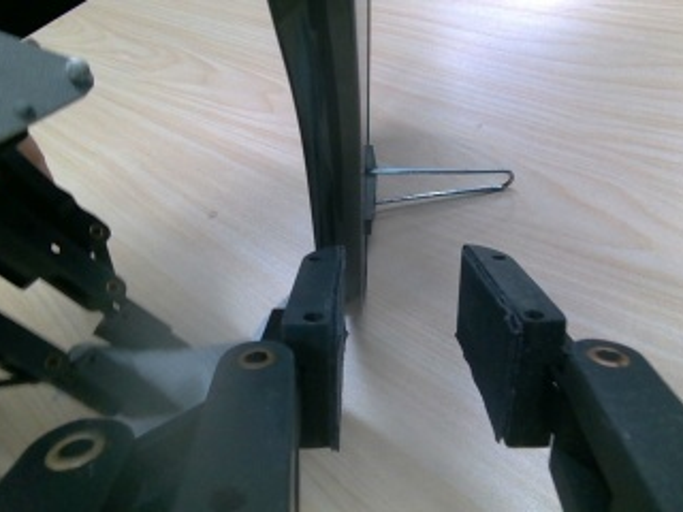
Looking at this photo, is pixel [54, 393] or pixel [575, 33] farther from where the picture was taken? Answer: pixel [575, 33]
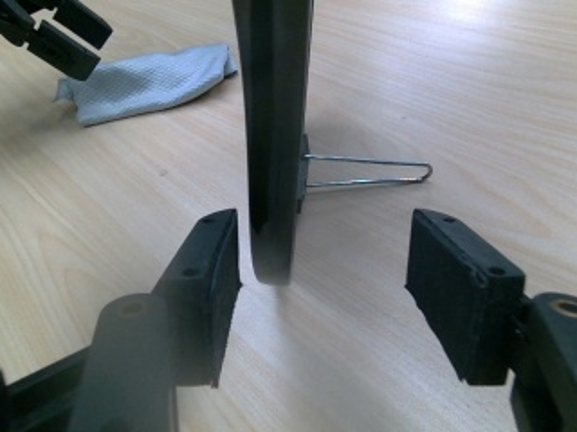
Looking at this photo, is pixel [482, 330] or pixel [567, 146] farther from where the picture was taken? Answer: pixel [567, 146]
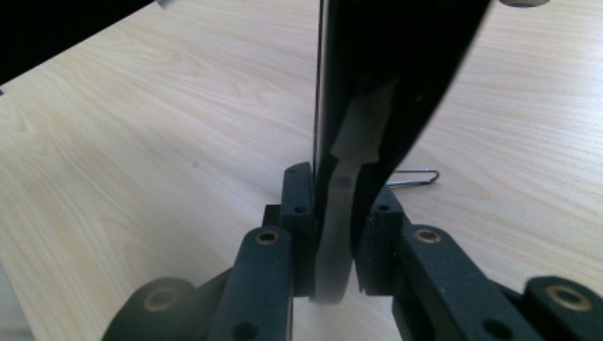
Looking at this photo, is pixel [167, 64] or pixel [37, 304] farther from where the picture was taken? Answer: pixel [167, 64]
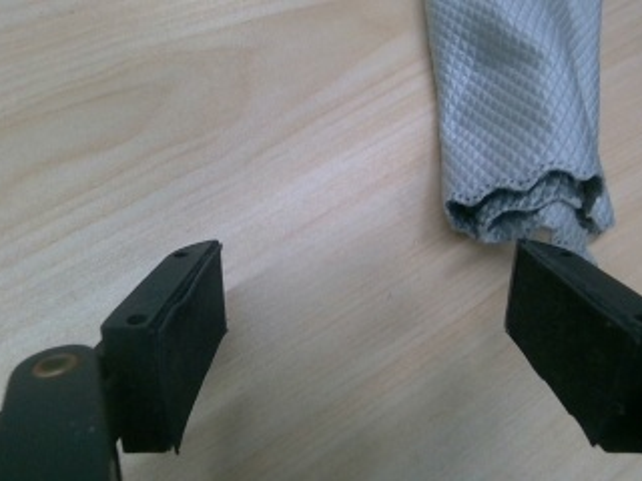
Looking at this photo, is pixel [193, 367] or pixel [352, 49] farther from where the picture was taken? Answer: pixel [352, 49]
